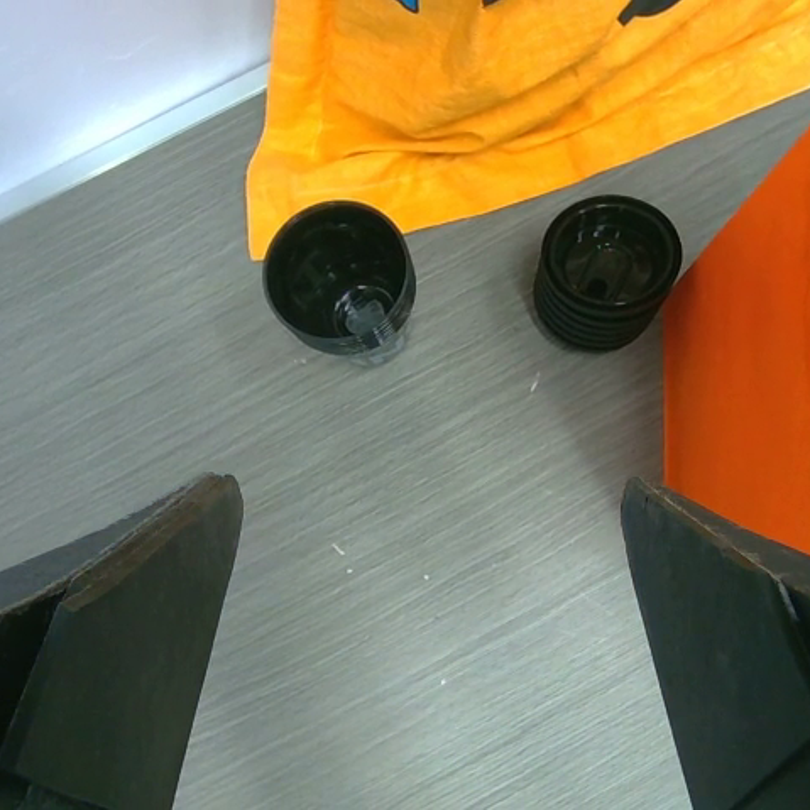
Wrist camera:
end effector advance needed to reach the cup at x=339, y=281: 28.6 cm
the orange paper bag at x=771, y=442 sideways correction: 15.2 cm to the right
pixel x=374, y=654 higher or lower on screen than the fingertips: lower
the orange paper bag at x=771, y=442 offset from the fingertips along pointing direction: 9.6 cm
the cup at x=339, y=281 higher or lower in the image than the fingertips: higher
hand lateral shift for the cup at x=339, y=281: 6.8 cm to the left
